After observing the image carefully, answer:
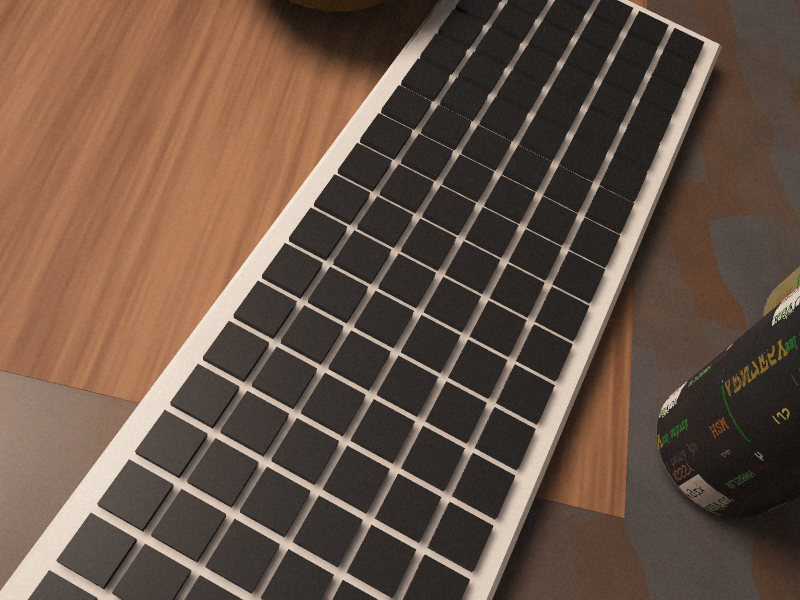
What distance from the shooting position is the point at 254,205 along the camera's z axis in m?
0.331

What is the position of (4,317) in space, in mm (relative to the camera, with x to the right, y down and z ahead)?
(-139, 6, 291)

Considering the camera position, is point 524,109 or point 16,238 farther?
point 524,109

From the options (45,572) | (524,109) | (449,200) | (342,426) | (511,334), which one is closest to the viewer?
(45,572)

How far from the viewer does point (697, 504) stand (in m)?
0.298

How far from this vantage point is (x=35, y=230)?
309 millimetres

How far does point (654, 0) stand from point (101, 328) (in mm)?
326

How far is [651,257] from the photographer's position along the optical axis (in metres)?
0.354

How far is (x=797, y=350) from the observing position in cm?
22.9

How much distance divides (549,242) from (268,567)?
16.2cm

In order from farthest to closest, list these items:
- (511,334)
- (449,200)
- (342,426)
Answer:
(449,200)
(511,334)
(342,426)

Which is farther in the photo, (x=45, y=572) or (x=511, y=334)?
(x=511, y=334)

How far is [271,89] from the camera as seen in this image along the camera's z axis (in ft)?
1.188

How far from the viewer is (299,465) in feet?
0.872

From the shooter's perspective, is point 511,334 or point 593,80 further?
point 593,80

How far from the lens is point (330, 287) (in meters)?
0.300

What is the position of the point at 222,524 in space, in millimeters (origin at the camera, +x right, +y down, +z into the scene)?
(-55, 69, 256)

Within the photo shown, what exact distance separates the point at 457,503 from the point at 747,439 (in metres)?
0.093

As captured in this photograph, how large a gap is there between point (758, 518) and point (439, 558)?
126 mm

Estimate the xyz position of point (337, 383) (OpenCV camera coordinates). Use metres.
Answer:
(-0.021, 0.028, 0.282)

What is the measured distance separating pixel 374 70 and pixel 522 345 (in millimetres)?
153

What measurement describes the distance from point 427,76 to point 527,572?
8.15 inches

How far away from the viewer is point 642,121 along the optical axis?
36.8cm
